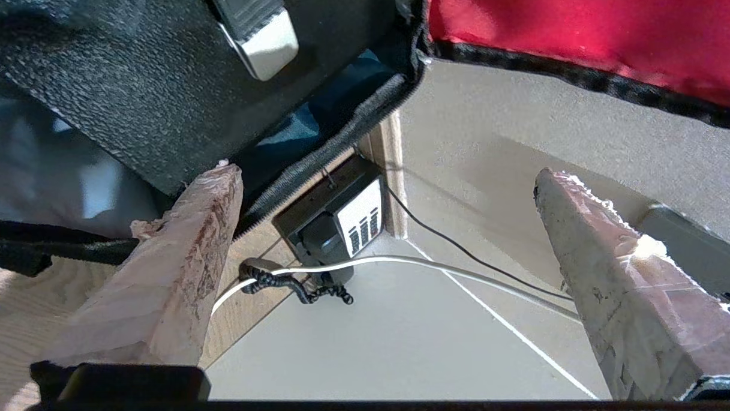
distance from camera to the case at pixel x=153, y=78 (inches)? Answer: Around 6.3 inches
quick check: pixel x=357, y=299 or pixel x=462, y=36 closer to cam? Answer: Pixel x=462, y=36
depth of pixel x=354, y=27
Report lengths in inches. Answer: Around 8.9 inches
Tell me the distance from the viewpoint to pixel x=95, y=343. Report lengths in inches. Answer: Around 2.5 inches
What's the camera-distance offset of pixel x=567, y=376 beyond pixel x=678, y=123 (inches)? Answer: Around 13.9 inches
Estimate how far pixel x=462, y=36 lies from the case at pixel x=153, y=78 in the physical scene. Report lengths in inches. Answer: Around 7.1 inches
